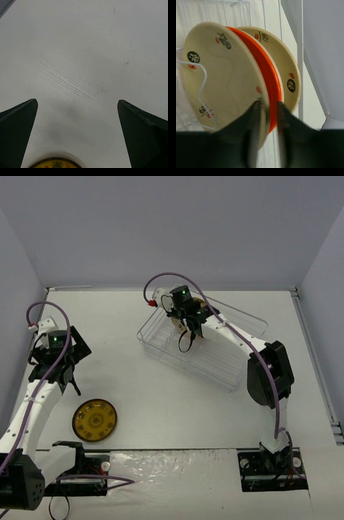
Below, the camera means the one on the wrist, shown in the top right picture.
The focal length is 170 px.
The left-right offset of the orange-red round plate at (270, 74) with respect to the end effector is 0.2 centimetres right.
The distance between the lens and the orange-red round plate at (270, 74) is 16.9 centimetres.
